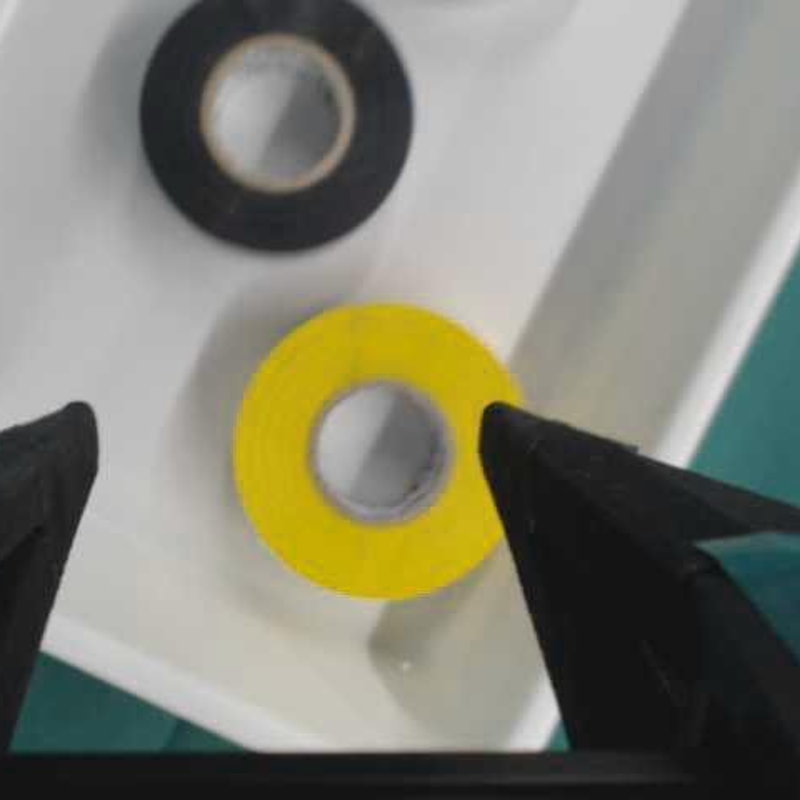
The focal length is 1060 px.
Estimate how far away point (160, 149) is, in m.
0.260
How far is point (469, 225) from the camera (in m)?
0.285
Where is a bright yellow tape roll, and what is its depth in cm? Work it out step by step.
Pixel: (350, 349)
Endpoints: (352, 594), (391, 305)
Size in the image = √((391 - 352)² + (594 - 305)²) = 292 px
True size ≈ 7.4 cm
Distance = focal length × true size / size in the image = 1060 × 7.4 / 292 = 26.9 cm
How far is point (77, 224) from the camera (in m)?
0.281
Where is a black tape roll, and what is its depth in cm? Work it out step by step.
Pixel: (239, 212)
Endpoints: (142, 125), (412, 125)
Size in the image = 412 - 142 = 270 px
True size ≈ 6.6 cm
Distance = focal length × true size / size in the image = 1060 × 6.6 / 270 = 25.9 cm
